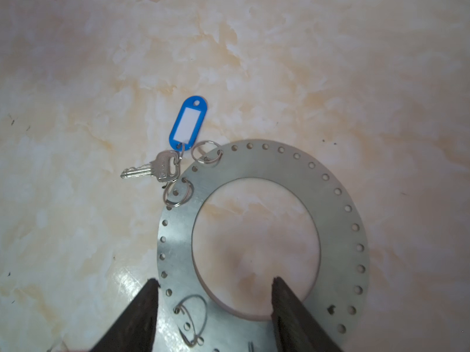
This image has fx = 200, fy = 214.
the blue-tagged key length estimate: 4.9 cm.
the blue-tagged key observed depth: 16.4 cm.
